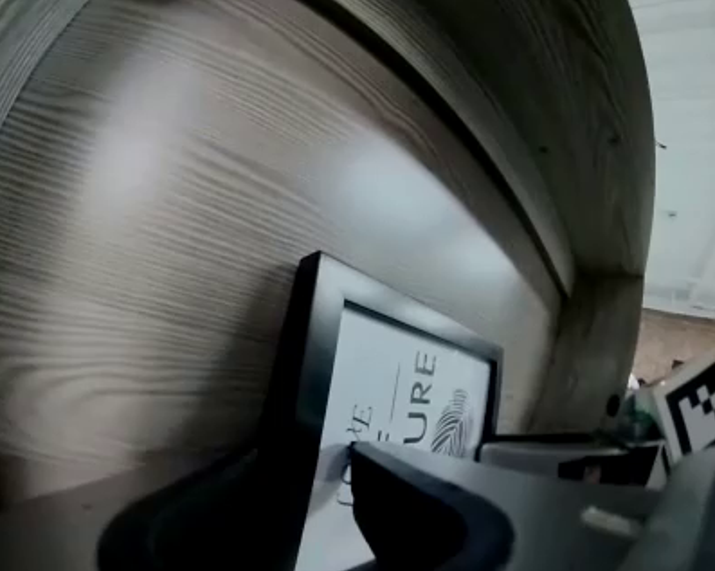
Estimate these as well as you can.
**I need to know if the surface at x=449, y=388 is closer than 9.4 centimeters to the camera.
[A] Yes
[B] No**
[B] No

**Measure the straight-line distance from the surface at x=123, y=379 to the surface at x=404, y=386.
[A] 24.3 centimeters
[B] 6.1 centimeters
[C] 48.4 centimeters
[D] 12.2 centimeters**
[D] 12.2 centimeters

**What's the front-to-back distance from the surface at x=123, y=379 to the surface at x=413, y=361, relative to the camera?
[A] 10.7 centimeters
[B] 4.9 centimeters
[C] 7.3 centimeters**
[C] 7.3 centimeters

**Depth of the surface at x=159, y=170 from the viewer?
[A] 18.9 centimeters
[B] 11.7 centimeters
[C] 7.2 centimeters
[D] 4.5 centimeters**
[C] 7.2 centimeters

**Find how much deeper the surface at x=404, y=386 is than the surface at x=294, y=112 in this image.
[A] 8.2 centimeters
[B] 1.6 centimeters
[C] 4.8 centimeters
[D] 2.8 centimeters**
[D] 2.8 centimeters

**the depth at the surface at x=184, y=280?
[A] 11.9 centimeters
[B] 5.4 centimeters
[C] 8.0 centimeters**
[C] 8.0 centimeters

**What is the true 3D distance from the surface at x=294, y=112 to the surface at x=413, y=361?
[A] 28.2 centimeters
[B] 19.1 centimeters
[C] 12.9 centimeters
[D] 8.7 centimeters**
[C] 12.9 centimeters

